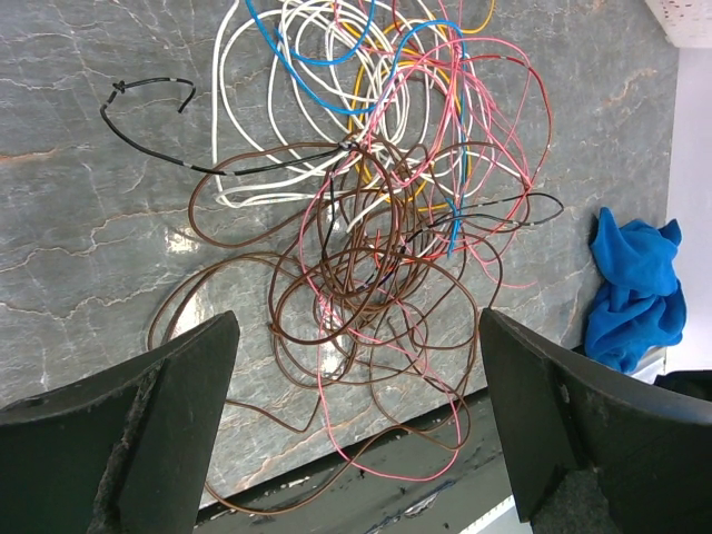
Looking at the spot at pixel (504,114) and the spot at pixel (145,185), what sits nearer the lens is the spot at pixel (145,185).
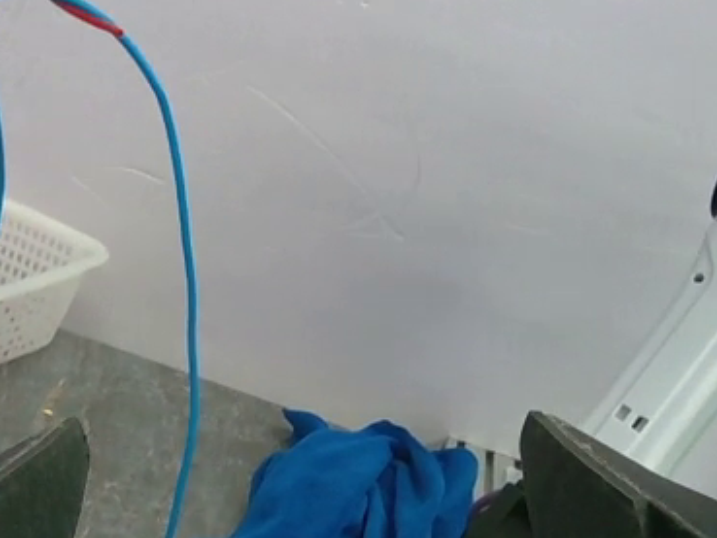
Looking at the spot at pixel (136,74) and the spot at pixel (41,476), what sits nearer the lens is the spot at pixel (41,476).
